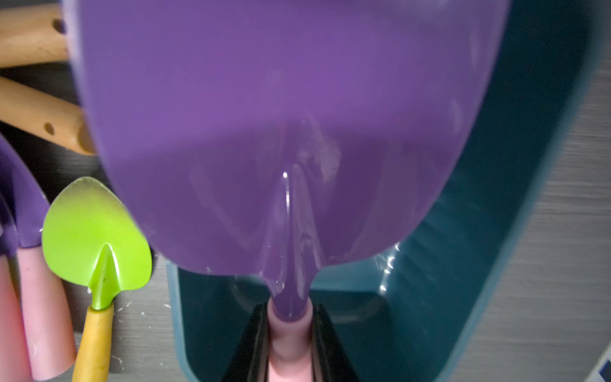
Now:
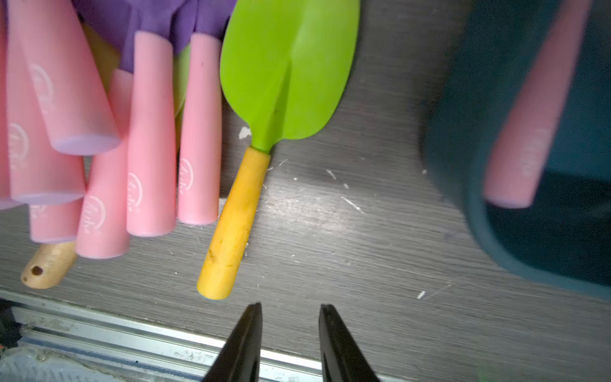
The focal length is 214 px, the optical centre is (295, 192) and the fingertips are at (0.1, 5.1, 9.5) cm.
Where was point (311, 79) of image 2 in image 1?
[127, 255]
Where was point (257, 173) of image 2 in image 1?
[101, 326]
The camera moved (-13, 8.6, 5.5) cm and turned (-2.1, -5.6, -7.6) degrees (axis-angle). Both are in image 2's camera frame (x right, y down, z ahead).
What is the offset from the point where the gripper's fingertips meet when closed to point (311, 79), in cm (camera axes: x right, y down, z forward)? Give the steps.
In image 1: (127, 255)
Lens distortion: small
Without the rotation = (127, 255) rotated by (2.1, 5.6, 7.6) degrees = (154, 223)
Shift in x = 154 - 311 = -157 px
Pixels from centre = 154 - 295 = -141 px
Depth = (focal length * move right - pixels from centre * move ahead) / shift = (214 * (-13) - (-141) * 5.5) / (-157) = (-2782 - (-775.5)) / (-157) = -2006.5 / (-157) = 12.8 cm
Right of the camera: about 1.0 cm
Down from the camera: about -6.3 cm
From the fingertips = (right, down, depth) - fingertips = (1.0, -6.3, 12.8) - (0.1, 5.1, 9.5) = (0.9, -11.4, 3.3) cm
If I closed now, would that point be between the fingertips? no
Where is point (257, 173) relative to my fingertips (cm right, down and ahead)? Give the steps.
In image 1: (101, 326)
Lens distortion: small
Without the rotation = (101, 326) rotated by (2.1, 5.6, 7.6) degrees = (126, 283)
Shift in x = 126 - 257 = -131 px
Pixels from centre = 126 - 295 = -169 px
Depth = (focal length * move right - pixels from centre * move ahead) / shift = (214 * (-13) - (-169) * 5.5) / (-131) = (-2782 - (-929.5)) / (-131) = -1852.5 / (-131) = 14.1 cm
Right of the camera: about -2.5 cm
Down from the camera: about -1.1 cm
From the fingertips = (right, down, depth) - fingertips = (-2.5, -1.1, 14.1) - (0.1, 5.1, 9.5) = (-2.6, -6.2, 4.6) cm
If I closed now, would that point be between the fingertips? no
